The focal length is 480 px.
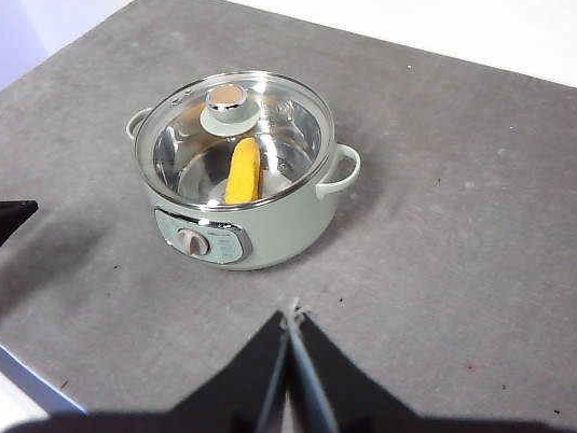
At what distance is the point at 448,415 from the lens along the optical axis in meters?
0.486

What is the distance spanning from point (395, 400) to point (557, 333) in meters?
0.529

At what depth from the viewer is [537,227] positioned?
2.013 feet

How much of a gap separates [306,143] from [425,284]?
22.9cm

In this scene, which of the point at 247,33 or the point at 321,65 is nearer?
the point at 321,65

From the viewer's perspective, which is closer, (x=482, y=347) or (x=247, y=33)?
(x=482, y=347)

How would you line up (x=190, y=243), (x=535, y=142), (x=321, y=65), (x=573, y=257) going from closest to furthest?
(x=190, y=243) < (x=573, y=257) < (x=535, y=142) < (x=321, y=65)

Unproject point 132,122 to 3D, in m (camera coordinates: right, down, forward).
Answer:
(-0.195, -0.118, 0.615)

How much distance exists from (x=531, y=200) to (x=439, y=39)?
359mm

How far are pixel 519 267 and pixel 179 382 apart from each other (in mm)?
417

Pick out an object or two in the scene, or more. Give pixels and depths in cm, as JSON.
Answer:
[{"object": "corn", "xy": [243, 171], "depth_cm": 61.7}, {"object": "lid", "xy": [232, 133], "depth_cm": 53.9}]

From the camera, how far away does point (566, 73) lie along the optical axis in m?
0.771

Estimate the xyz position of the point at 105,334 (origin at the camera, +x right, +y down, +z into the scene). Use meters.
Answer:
(-0.217, 0.140, 0.576)

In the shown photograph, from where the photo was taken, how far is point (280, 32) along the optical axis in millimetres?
944

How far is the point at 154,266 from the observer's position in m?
0.632

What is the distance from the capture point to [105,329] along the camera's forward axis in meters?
0.581

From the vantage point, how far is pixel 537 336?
52.6 cm

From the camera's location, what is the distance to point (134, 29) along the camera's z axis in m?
0.994
